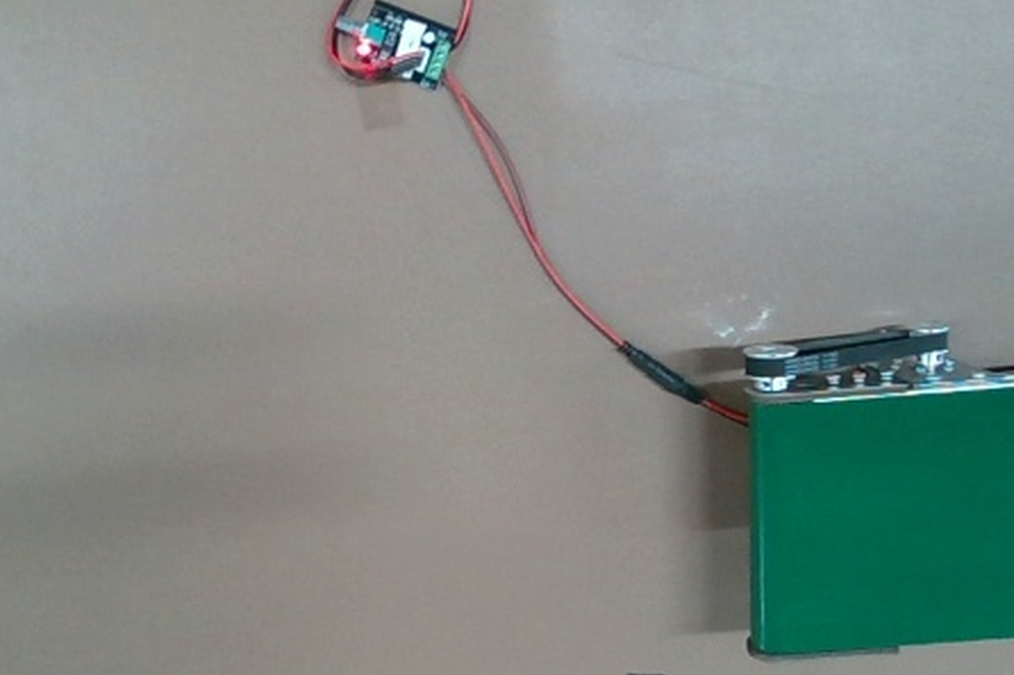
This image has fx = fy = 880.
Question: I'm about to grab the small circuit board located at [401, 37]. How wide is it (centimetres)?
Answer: 3.3

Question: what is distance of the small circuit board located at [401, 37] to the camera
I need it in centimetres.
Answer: 49.1

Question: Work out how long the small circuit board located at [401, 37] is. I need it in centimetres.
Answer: 5.0

